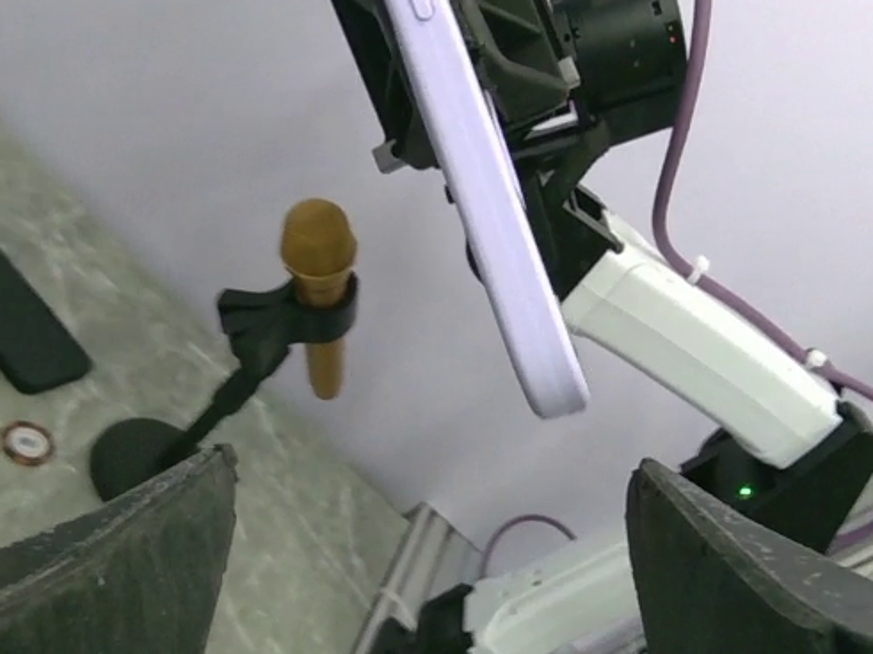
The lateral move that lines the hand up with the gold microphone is 83 millimeters left.
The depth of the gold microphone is 471 millimeters.
